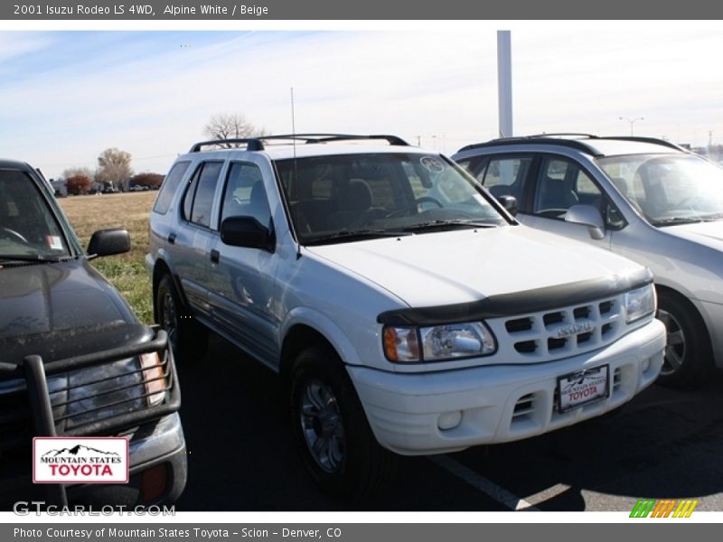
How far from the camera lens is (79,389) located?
2783mm

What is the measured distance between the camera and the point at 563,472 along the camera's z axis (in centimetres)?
390

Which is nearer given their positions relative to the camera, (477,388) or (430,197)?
(477,388)

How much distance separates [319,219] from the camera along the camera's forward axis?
171 inches

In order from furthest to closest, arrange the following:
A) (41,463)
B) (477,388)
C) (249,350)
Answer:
(249,350) > (477,388) > (41,463)

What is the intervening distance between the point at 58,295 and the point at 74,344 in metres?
0.63

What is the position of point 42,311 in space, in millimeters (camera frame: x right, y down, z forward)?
(-1404, 177, 3145)

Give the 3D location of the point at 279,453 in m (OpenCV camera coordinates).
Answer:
(-0.50, 1.11, 4.34)

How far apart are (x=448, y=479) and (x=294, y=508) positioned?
86 centimetres

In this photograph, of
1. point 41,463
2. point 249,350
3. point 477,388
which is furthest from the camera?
point 249,350

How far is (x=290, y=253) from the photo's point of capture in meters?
4.10

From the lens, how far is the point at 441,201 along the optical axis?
15.8 ft

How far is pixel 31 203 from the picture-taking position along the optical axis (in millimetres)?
4277

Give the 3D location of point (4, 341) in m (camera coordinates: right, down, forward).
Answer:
(-1.39, 0.28, 2.79)

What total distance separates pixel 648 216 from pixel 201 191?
11.4 feet

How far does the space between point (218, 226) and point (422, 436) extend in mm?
2613

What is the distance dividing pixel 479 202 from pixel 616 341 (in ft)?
5.31

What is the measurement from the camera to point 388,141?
550 cm

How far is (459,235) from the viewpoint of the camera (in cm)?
434

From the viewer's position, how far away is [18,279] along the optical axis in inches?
142

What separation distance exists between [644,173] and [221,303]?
11.7 ft

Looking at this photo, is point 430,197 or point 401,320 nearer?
point 401,320

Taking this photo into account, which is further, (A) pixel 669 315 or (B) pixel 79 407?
(A) pixel 669 315
